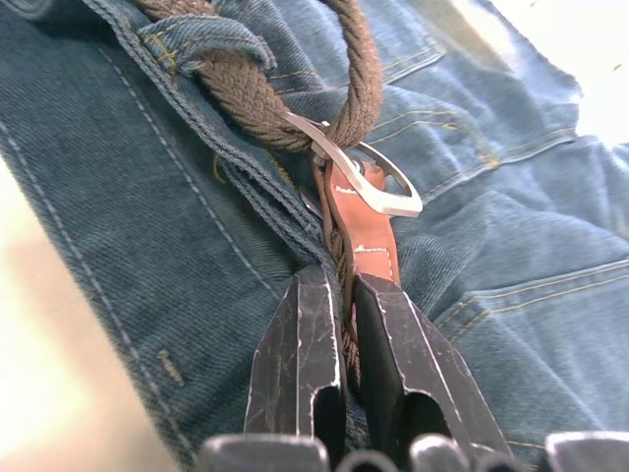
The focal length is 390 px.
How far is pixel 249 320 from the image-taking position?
3.79 inches

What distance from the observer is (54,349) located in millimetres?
80

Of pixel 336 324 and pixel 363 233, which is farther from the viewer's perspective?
pixel 363 233

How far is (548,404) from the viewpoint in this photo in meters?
0.12

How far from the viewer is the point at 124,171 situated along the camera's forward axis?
0.10 metres

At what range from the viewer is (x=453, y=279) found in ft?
0.45

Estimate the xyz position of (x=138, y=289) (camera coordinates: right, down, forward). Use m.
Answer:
(-0.041, 0.013, 0.088)

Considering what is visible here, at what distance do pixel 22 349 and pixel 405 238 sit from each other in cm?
11.4

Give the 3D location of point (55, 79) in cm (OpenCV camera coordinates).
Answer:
(-7.2, -4.3, 10.6)

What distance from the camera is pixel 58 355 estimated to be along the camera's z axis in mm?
80

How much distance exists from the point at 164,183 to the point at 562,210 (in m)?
0.21

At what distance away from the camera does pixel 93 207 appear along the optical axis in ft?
0.31

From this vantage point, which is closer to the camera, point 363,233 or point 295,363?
point 295,363

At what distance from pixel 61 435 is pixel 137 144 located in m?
0.07

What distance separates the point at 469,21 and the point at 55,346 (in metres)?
0.35

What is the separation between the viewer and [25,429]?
74mm

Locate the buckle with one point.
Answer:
[369, 181]

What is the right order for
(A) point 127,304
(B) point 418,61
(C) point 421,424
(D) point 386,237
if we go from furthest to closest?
(B) point 418,61
(D) point 386,237
(A) point 127,304
(C) point 421,424
